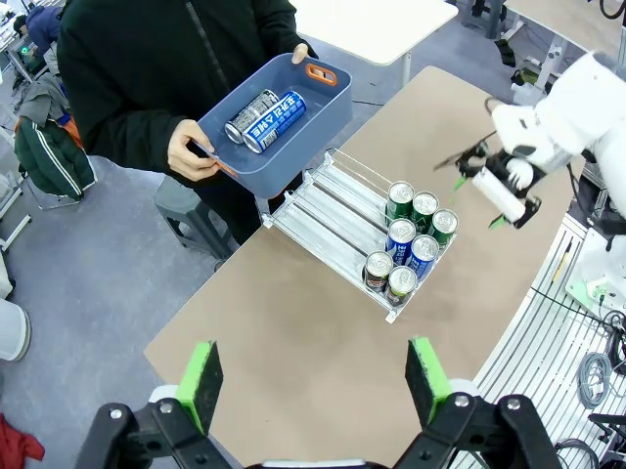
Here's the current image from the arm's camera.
[request] what depth is the surface at 438,146 at
(in millimeters) Number only.
[reply] 885
[request] what depth is the surface at 435,319 at
(in millimeters) Number only.
[reply] 704
[request] what depth is the surface at 87,390 at
(in millimeters) Number only.
[reply] 1532
[request] what depth is the surface at 487,165 at
(in millimeters) Number only.
[reply] 408
[request] what depth is the surface at 275,149 at
(in millimeters) Number only.
[reply] 662
[request] what depth is the surface at 341,329 at
(in millimeters) Number only.
[reply] 721
[request] Could you estimate how far the surface at 150,283 is from the camera? (in millimeters) Number only.
[reply] 1782
[request] Not the pixel distance, the real one: how far is the surface at 438,146 from the surface at 87,390? (in millimeters) Number only.
[reply] 2041
